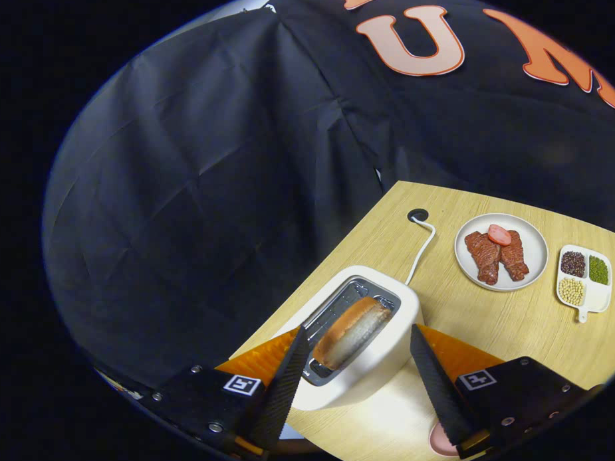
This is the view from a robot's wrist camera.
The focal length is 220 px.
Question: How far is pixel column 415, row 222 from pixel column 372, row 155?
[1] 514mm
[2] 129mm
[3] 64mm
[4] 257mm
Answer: 1

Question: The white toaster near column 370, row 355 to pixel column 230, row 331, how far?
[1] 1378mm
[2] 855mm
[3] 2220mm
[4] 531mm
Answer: 2

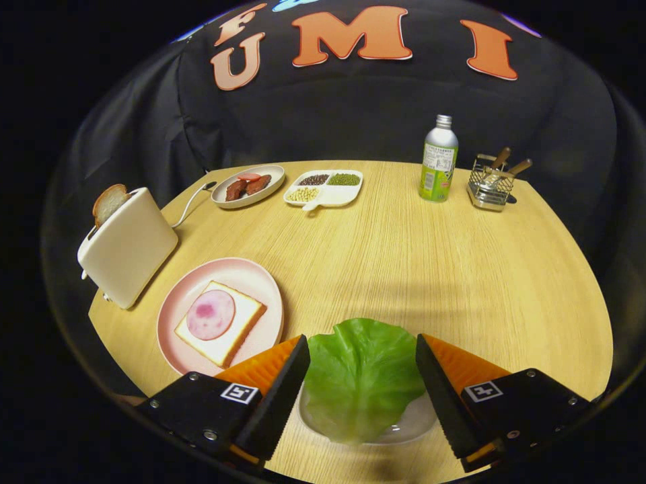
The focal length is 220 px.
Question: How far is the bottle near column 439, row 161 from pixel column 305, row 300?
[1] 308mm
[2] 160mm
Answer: 1

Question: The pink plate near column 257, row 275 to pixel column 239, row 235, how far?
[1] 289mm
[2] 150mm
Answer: 2

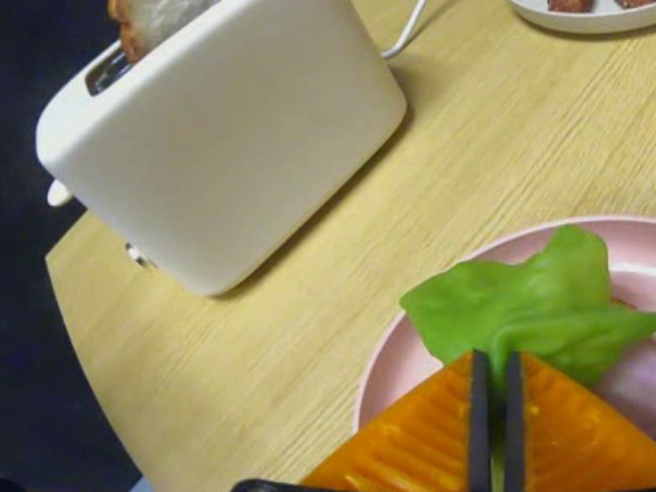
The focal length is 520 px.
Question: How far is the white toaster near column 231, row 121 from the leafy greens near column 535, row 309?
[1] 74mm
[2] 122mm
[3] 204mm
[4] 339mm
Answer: 3

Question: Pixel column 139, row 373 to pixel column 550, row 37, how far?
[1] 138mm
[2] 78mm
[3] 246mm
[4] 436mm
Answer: 4

